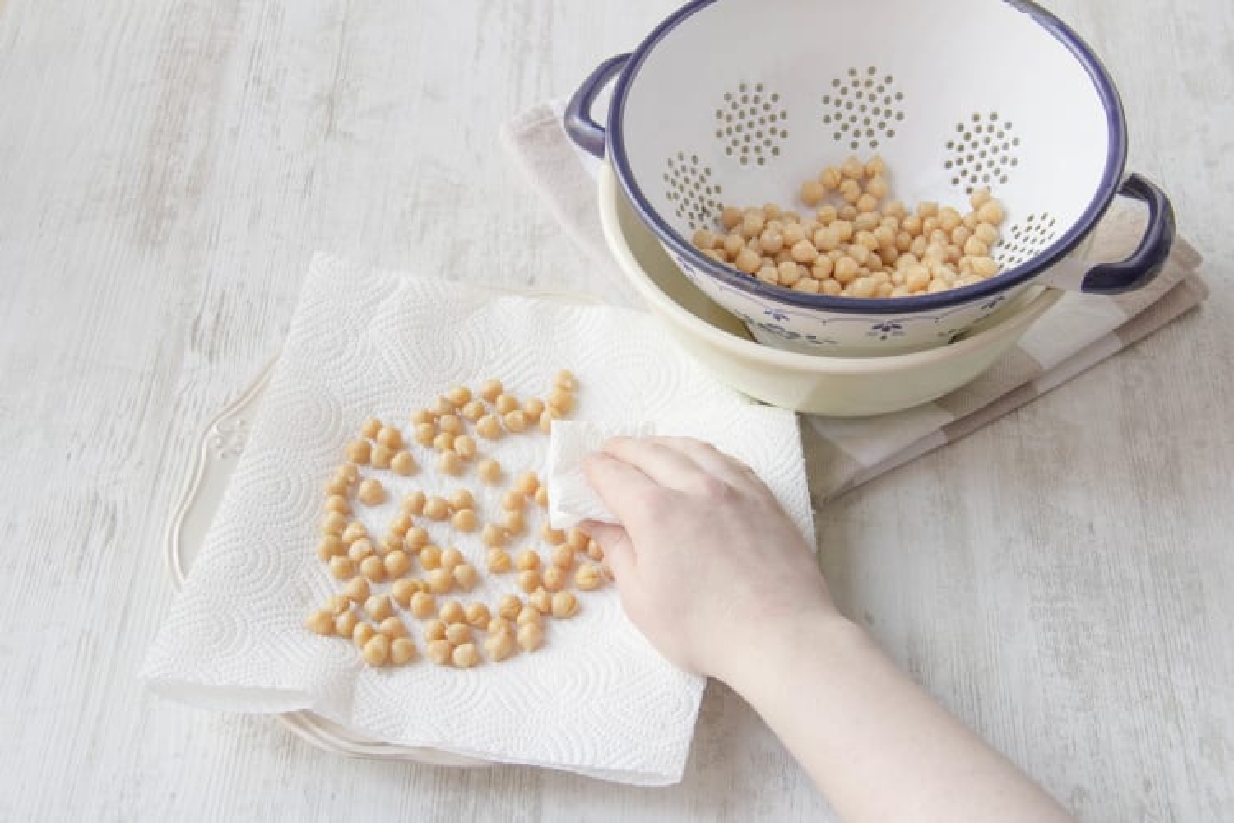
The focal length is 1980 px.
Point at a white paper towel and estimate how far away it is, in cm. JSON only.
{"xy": [390, 379], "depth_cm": 93.7}
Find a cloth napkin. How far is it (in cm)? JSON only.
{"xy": [927, 422], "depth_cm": 91.7}
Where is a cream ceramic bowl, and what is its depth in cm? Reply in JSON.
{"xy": [797, 367], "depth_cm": 86.1}
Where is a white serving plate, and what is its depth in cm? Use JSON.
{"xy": [203, 512], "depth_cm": 90.2}
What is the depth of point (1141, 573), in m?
0.879
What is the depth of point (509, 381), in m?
0.943
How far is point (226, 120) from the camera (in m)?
1.071
